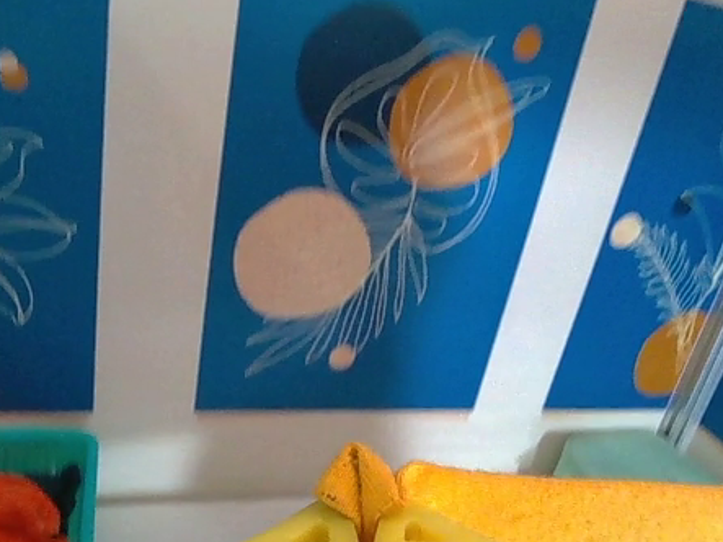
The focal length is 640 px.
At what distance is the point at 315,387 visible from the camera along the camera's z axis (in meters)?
0.87

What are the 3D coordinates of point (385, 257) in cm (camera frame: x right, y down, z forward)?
(3.1, -1.7, 82.7)

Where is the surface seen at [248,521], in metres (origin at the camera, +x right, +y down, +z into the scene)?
(-0.150, 0.334, 0.840)

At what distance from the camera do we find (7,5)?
0.61 m

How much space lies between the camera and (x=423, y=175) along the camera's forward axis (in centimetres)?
79.9

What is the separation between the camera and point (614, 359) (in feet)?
3.34

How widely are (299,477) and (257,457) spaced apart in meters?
0.08

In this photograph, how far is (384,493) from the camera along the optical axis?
0.09m

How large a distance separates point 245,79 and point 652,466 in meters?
0.83

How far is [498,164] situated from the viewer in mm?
822

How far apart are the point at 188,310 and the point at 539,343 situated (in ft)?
1.68

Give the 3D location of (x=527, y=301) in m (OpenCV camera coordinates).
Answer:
(0.238, 0.044, 0.919)

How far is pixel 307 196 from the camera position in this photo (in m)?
0.77

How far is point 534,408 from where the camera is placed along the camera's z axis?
39.54 inches

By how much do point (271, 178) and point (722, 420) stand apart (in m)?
0.83

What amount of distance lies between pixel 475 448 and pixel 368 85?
580 millimetres

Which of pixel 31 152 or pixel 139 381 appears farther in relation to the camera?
pixel 139 381

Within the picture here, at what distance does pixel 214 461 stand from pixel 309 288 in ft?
0.91

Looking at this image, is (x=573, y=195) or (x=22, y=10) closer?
(x=22, y=10)

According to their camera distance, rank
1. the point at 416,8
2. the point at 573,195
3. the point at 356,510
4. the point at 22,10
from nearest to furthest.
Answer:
the point at 356,510 < the point at 22,10 < the point at 416,8 < the point at 573,195

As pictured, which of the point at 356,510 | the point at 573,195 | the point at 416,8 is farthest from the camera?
the point at 573,195

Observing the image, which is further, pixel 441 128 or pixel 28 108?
pixel 441 128

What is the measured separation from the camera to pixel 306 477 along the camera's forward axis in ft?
3.02
